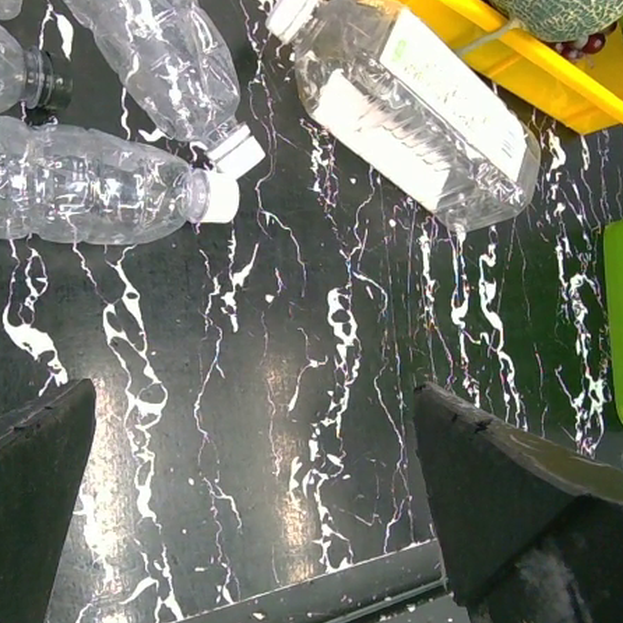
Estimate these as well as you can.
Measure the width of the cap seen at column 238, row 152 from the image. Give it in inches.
1.2 in wide.
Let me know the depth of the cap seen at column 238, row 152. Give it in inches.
Looks like 13.1 in.
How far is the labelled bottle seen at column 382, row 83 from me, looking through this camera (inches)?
I'd say 14.0 in.
